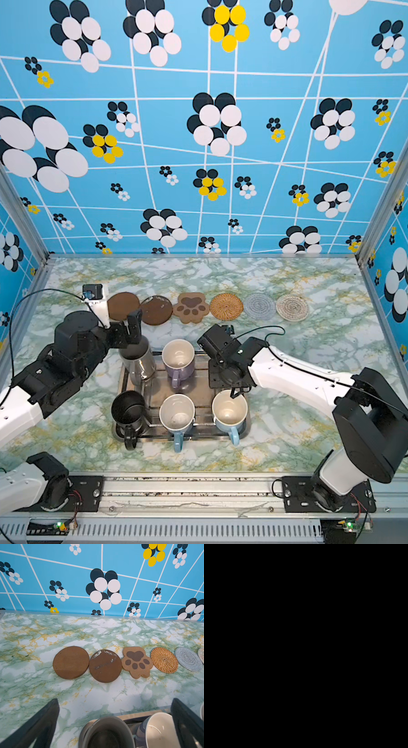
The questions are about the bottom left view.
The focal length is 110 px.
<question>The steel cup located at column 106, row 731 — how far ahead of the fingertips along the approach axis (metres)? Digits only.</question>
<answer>0.085</answer>
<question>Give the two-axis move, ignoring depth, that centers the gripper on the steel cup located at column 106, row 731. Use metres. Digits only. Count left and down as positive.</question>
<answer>(+0.016, +0.210)</answer>
